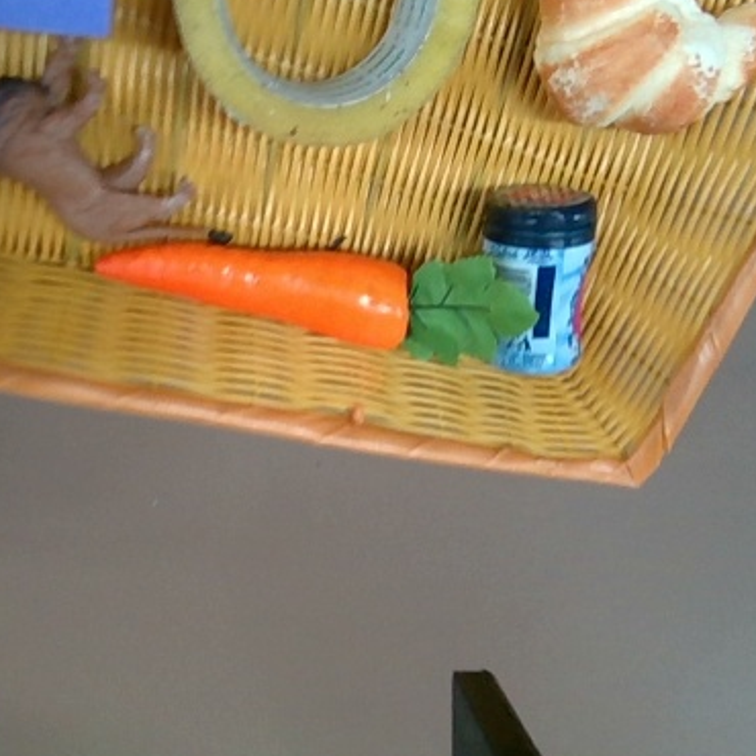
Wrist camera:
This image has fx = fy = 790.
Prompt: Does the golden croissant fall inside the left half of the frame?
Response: no

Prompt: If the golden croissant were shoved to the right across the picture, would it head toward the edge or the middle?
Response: the edge

